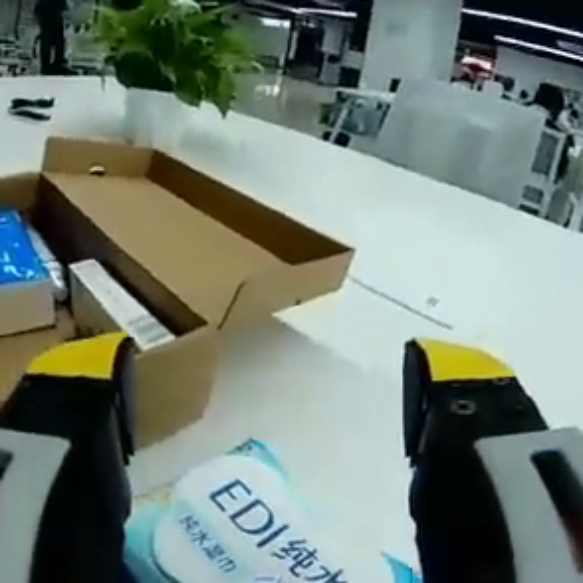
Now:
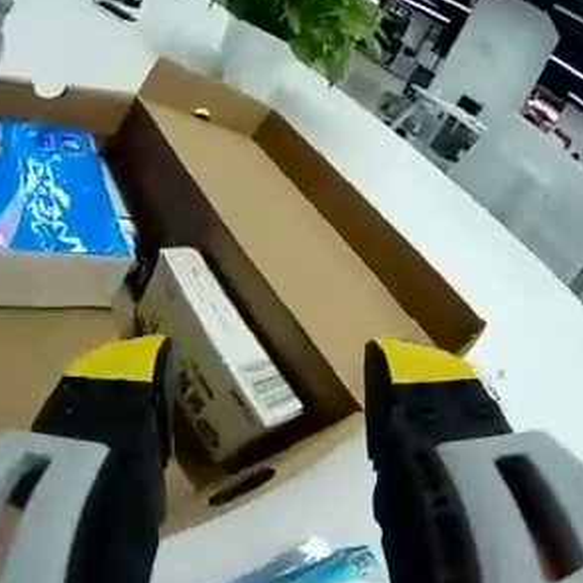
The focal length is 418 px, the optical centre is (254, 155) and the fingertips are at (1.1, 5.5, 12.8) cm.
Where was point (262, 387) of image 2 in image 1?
[142, 330]
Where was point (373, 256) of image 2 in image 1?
[256, 234]
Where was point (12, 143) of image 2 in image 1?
out of view
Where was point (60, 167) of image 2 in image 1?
out of view
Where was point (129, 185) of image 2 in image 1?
[53, 240]
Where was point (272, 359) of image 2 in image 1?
[152, 314]
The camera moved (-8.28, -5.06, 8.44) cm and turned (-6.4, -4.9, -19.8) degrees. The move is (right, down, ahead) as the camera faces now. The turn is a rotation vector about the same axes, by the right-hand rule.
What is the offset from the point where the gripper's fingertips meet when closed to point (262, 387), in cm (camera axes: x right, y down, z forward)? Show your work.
Match in image 1: (142, 330)
Lens distortion: too large to triangulate
Depth ≈ 17.8 cm
Right of the camera ≈ 0.4 cm
Down from the camera ≈ 11.2 cm
From the fingertips = (right, down, depth) - fingertips = (0.4, 11.2, 17.8) - (1.1, 5.5, 12.8) = (-0.7, 5.7, 5.0) cm
Is that point where the fingertips would close? no
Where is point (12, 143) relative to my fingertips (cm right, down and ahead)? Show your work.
Match in image 1: out of view, so can't triangulate
Depth ≈ 25.6 cm
Right of the camera ≈ -16.9 cm
Down from the camera ≈ -0.8 cm
From the fingertips = (right, down, depth) - fingertips = (-16.9, -0.8, 25.6) - (1.1, 5.5, 12.8) = (-18.0, -6.3, 12.8) cm
Is that point where the fingertips would close? no
